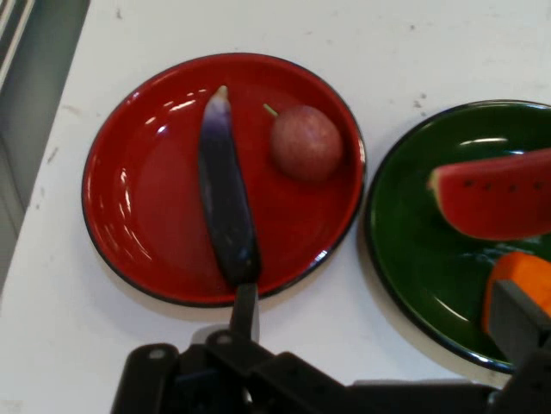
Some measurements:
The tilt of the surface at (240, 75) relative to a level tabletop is 62°.
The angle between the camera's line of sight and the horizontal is 62°.
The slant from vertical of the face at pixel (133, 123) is 24°.
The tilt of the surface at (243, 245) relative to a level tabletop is 23°.
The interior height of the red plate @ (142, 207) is 4 cm.
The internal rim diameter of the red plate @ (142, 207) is 23 cm.
